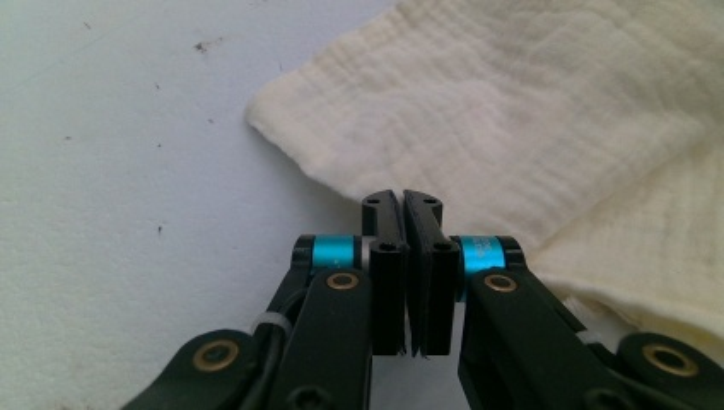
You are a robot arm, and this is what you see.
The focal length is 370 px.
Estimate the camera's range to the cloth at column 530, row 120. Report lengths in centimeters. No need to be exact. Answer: Approximately 14 cm.
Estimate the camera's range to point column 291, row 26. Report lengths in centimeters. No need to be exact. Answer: Approximately 17 cm.
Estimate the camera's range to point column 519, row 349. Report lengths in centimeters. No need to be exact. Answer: Approximately 5 cm.
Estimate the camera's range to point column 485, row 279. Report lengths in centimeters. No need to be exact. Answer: Approximately 7 cm.
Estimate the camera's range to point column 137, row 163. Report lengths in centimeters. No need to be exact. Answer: Approximately 14 cm.
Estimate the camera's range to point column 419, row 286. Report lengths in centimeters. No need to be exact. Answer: Approximately 8 cm.
